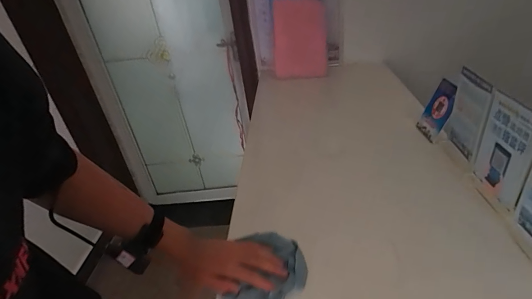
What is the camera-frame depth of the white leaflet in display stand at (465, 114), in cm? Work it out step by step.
Edge pixels: (477, 74), (458, 151)
Actual span across the view: about 19.8 cm
Apparent span = sqrt((477 - 458)^2 + (151 - 74)^2) = 79 px
Focal length: about 330 px
Depth = focal length * actual span / apparent span = 330 * 19.8 / 79 = 82.7 cm
